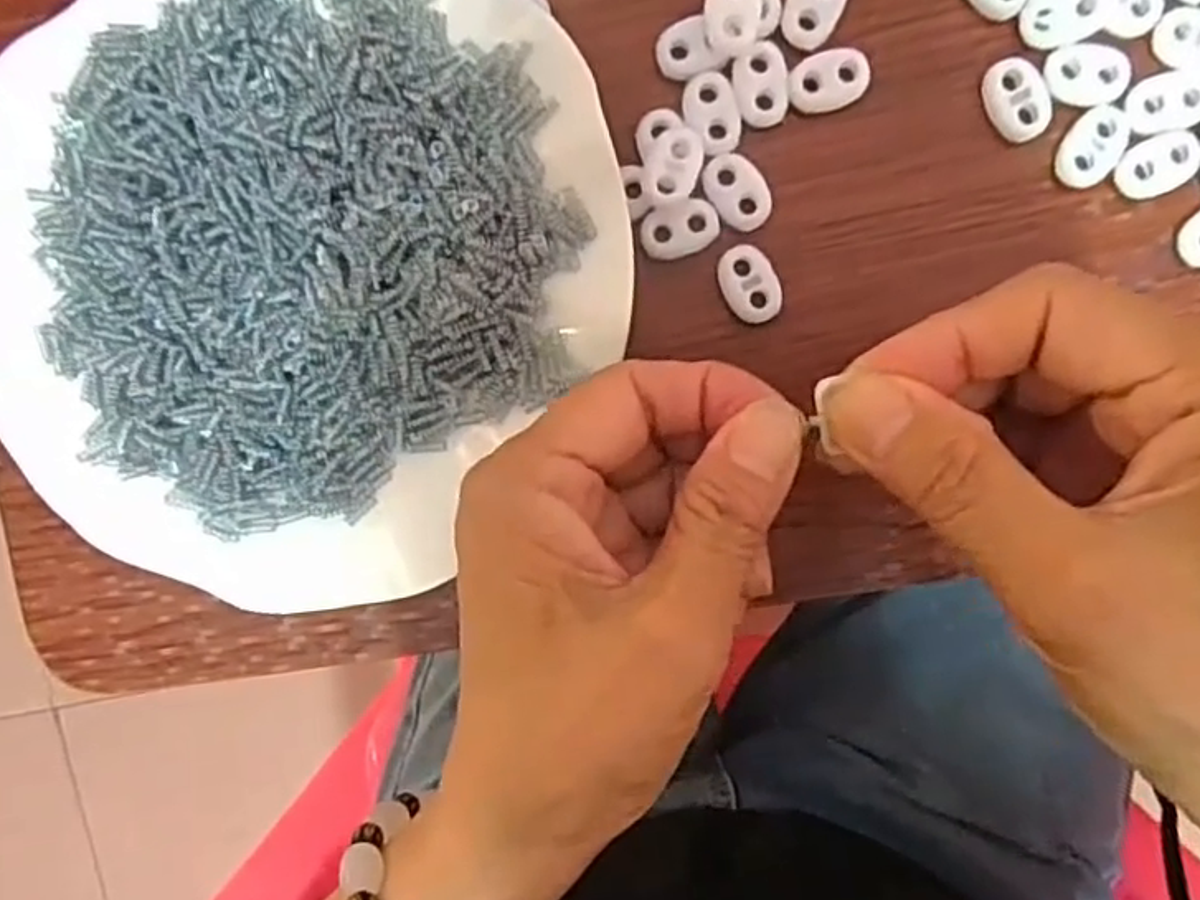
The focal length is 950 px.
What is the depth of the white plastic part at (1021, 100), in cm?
26.8
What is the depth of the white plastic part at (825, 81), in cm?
26.9
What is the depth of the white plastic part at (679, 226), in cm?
27.5
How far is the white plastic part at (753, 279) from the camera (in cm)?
27.7
